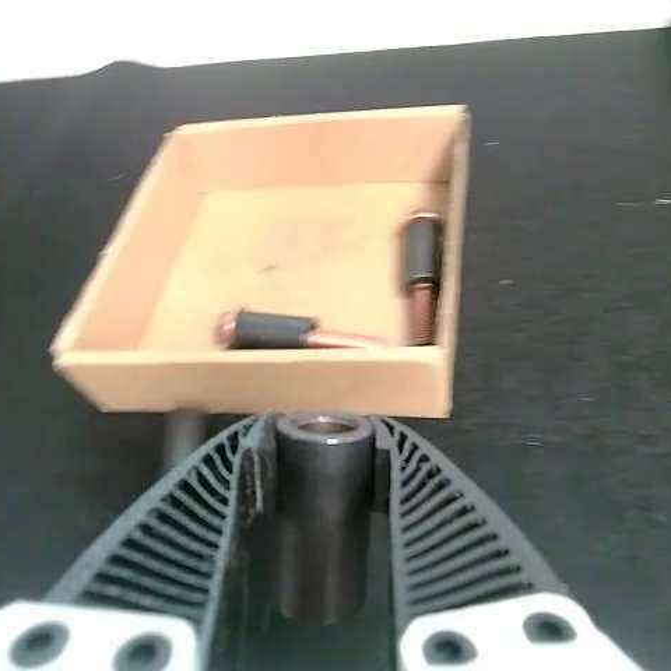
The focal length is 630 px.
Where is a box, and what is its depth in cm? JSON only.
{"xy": [266, 215], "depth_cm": 34.0}
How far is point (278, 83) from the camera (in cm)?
42.8
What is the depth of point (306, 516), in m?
0.122
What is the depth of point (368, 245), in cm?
31.0
